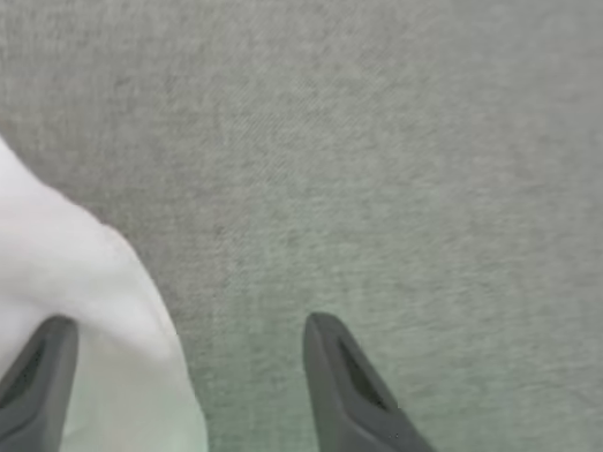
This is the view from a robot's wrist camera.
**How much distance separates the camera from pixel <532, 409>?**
0.158 m.

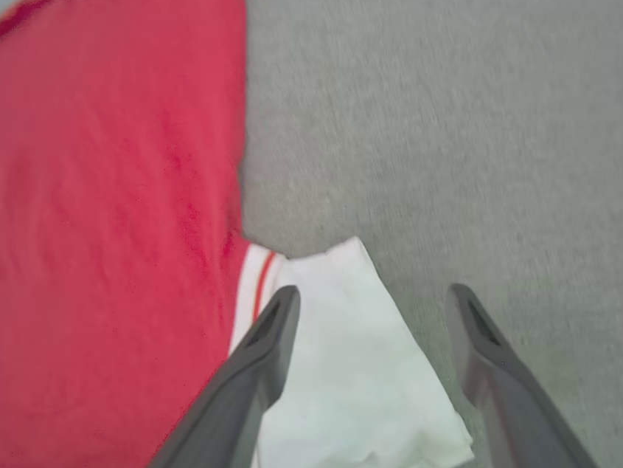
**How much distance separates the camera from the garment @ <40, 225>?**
0.244 m.

